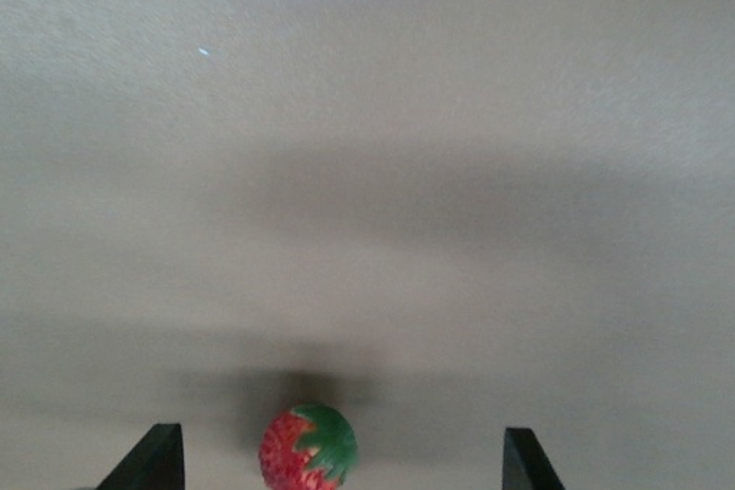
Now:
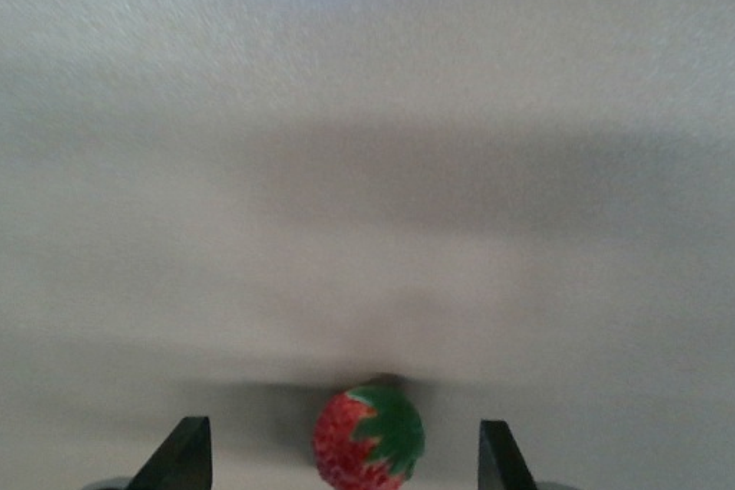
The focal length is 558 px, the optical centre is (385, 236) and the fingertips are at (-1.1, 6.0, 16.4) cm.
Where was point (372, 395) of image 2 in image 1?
[312, 413]
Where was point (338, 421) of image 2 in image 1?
[282, 435]
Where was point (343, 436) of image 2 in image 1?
[287, 447]
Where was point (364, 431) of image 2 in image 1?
[304, 443]
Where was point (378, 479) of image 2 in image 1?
[315, 485]
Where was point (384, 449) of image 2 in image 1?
[321, 459]
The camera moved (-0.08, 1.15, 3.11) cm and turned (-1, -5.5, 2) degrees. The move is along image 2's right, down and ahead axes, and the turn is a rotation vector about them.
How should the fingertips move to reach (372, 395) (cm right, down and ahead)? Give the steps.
In image 1: (312, 413)
Lens distortion: small
Without the rotation = (312, 413) rotated by (1, 5.5, -2) degrees = (372, 403)
Parallax in y = 403 - 395 = 8 px, too small to triangulate
Depth by eye ~ 15.9 cm
Right of the camera = (x - centre x) * depth / focal length = (372 - 385) * 15.9 / 558 = -0.4 cm
Down from the camera = (y - centre y) * depth / focal length = (395 - 236) * 15.9 / 558 = 4.5 cm
Offset = (right, down, depth) - fingertips = (-0.4, 4.5, 15.9) - (-1.1, 6.0, 16.4) = (0.7, -1.5, -0.5) cm
If I closed now, would that point be between the fingertips? maybe
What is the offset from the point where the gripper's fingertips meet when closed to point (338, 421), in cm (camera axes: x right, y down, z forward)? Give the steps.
In image 1: (282, 435)
Lens distortion: small
Without the rotation = (282, 435) rotated by (1, 5.5, -2) degrees = (344, 424)
Parallax in x = 344 - 338 = 6 px, too small to triangulate
Depth by eye ~ 15.4 cm
Right of the camera = (x - centre x) * depth / focal length = (338 - 385) * 15.4 / 558 = -1.3 cm
Down from the camera = (y - centre y) * depth / focal length = (421 - 236) * 15.4 / 558 = 5.1 cm
Offset = (right, down, depth) - fingertips = (-1.3, 5.1, 15.4) - (-1.1, 6.0, 16.4) = (-0.2, -0.9, -1.0) cm
If I closed now, would that point be between the fingertips? yes
